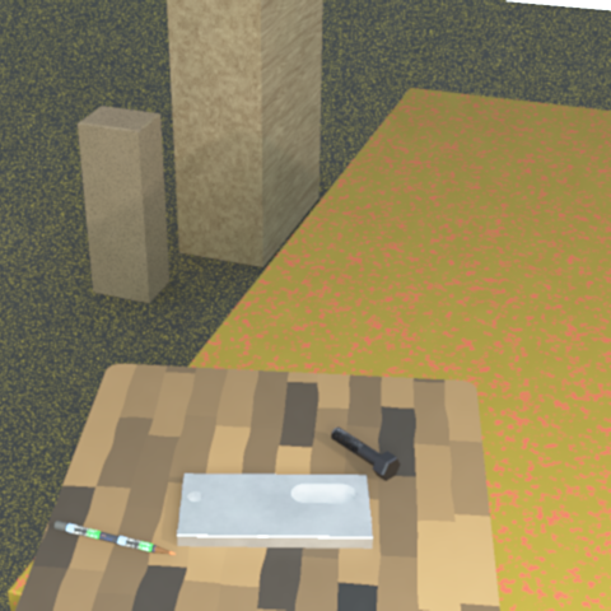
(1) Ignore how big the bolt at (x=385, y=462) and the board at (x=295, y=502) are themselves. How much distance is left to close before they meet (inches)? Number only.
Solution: 0.5
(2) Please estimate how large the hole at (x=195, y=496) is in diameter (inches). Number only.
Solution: 0.6
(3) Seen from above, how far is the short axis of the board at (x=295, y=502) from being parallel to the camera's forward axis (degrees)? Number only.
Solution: 1
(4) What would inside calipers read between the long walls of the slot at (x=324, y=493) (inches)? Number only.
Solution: 1.2
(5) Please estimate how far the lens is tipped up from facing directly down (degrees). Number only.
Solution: 59
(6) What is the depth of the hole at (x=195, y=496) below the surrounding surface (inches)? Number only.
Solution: 0.3
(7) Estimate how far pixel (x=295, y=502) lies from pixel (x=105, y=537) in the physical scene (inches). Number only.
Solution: 7.6
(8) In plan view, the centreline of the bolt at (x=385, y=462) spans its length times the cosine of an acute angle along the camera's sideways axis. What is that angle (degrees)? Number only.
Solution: 47
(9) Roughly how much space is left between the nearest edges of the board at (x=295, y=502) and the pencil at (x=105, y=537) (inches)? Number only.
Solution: 0.5
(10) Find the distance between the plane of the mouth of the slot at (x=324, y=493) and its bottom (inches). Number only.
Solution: 0.4
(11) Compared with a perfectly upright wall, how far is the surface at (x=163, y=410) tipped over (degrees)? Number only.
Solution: 90
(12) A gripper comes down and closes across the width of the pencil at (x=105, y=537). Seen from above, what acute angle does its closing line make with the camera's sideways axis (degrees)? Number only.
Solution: 73
